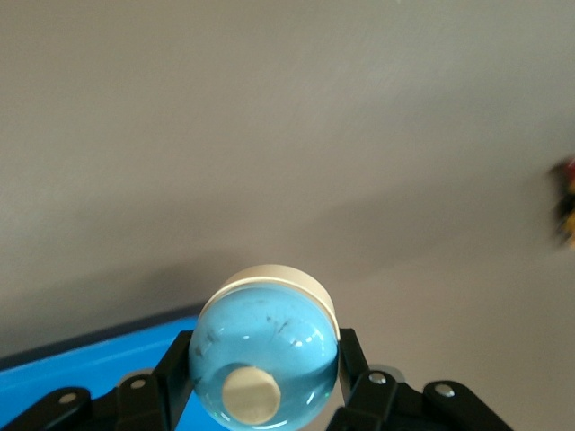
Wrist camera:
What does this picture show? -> A shiny, rounded blue object with a cream rim and a cream disc sits between two black gripper fingers, with a plain greyish surface behind it and a bright blue area at the lower left.
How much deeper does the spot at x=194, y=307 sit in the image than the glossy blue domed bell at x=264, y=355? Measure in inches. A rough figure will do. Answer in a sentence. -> Behind the glossy blue domed bell at x=264, y=355, at a greater camera distance, sits the spot at x=194, y=307, by 6 in.
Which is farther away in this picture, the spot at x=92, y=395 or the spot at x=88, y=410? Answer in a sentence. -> Seen from the camera, of the spot at x=92, y=395 and the spot at x=88, y=410 the further one is the spot at x=92, y=395.
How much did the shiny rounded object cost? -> The photo can't tell its price.
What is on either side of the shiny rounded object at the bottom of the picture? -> Black gripper fingers
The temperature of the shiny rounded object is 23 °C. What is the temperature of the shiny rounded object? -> 23 °C
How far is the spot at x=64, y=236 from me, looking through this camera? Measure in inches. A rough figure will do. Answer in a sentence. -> The spot at x=64, y=236 sits 10 in from the camera.
